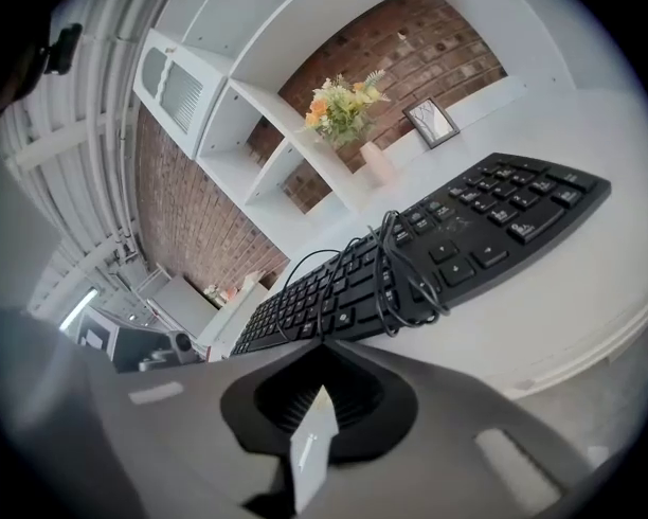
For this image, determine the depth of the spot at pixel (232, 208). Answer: roughly 89.1 cm
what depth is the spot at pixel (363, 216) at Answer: roughly 34.7 cm
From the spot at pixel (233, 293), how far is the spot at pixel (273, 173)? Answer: roughly 138.0 cm
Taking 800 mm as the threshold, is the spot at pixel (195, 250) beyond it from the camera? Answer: yes
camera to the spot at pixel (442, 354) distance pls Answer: roughly 7.5 cm
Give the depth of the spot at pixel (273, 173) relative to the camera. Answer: roughly 42.9 cm
